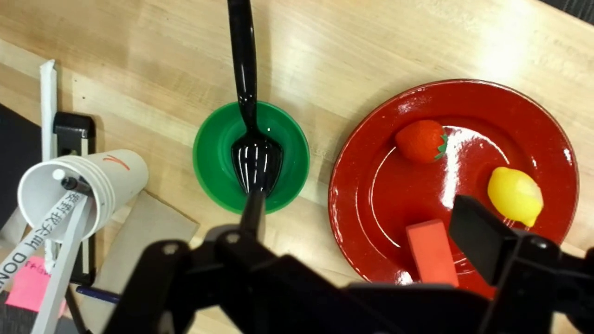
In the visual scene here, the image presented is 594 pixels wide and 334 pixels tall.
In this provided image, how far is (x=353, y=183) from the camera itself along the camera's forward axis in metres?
0.380

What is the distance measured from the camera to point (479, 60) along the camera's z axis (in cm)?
35.4

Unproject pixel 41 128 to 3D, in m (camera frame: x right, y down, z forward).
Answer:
(-0.299, -0.045, 0.399)

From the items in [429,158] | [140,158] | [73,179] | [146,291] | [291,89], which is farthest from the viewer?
[140,158]

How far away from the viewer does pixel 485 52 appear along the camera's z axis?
0.352 meters

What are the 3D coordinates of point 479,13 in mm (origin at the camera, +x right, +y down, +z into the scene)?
(183, -155, 343)

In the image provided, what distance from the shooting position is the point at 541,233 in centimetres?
37.5

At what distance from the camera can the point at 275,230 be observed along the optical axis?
42.4 centimetres

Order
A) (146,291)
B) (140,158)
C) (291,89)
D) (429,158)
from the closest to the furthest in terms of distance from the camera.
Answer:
(146,291) → (429,158) → (291,89) → (140,158)

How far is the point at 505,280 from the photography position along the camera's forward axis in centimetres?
8.8

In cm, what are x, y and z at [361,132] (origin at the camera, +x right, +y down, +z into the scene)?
(6.7, -3.7, 35.9)

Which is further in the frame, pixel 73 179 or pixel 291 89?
pixel 291 89

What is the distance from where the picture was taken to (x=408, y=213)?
0.392 metres

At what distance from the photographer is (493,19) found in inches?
13.52

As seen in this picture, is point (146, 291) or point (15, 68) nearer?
point (146, 291)

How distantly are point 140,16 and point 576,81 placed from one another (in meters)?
0.467

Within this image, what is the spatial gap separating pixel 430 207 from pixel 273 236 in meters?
0.191

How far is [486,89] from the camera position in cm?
33.7

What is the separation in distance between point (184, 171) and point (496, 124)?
13.91 inches

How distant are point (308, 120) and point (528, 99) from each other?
0.727 feet

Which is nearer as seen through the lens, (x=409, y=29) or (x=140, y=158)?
(x=409, y=29)

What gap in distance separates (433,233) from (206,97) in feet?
0.953
